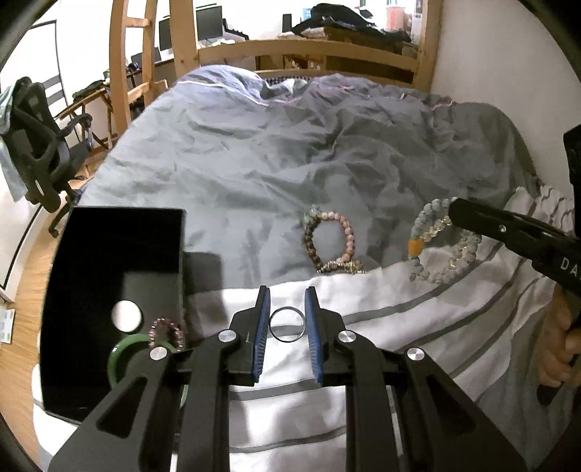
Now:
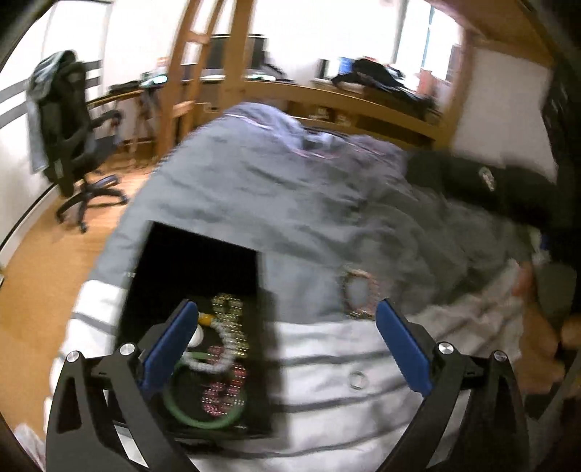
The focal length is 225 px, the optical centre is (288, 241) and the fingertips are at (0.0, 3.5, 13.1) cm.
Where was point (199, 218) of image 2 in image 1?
[139, 192]
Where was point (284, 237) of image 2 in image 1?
[229, 190]
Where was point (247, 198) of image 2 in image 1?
[191, 158]
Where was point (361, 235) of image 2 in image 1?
[325, 171]
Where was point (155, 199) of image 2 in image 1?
[99, 185]
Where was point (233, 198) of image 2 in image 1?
[176, 162]
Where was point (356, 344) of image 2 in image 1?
[326, 306]
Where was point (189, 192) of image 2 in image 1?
[130, 168]
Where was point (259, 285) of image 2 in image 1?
[183, 249]
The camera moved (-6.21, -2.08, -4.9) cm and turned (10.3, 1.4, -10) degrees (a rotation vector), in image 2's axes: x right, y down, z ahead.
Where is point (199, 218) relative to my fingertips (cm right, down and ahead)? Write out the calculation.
Match in image 1: (139, 192)
Lens distortion: too large to triangulate
Depth by eye ≈ 28.6 cm
Right of the camera ≈ -12.1 cm
Down from the camera ≈ -3.1 cm
From the fingertips = (right, down, depth) - fingertips = (-12.1, -3.1, 28.6) - (0.0, 3.5, 13.1) = (-12.1, -6.6, 15.5) cm
Would the fingertips close on that exact spot? no
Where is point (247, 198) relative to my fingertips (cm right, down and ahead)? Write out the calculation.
Match in image 1: (191, 158)
Lens distortion: too large to triangulate
Depth by eye ≈ 35.8 cm
Right of the camera ≈ -6.7 cm
Down from the camera ≈ -7.1 cm
From the fingertips = (right, down, depth) - fingertips = (-6.7, -7.1, 35.8) - (0.0, 3.5, 13.1) = (-6.7, -10.6, 22.7) cm
Would the fingertips close on that exact spot? no
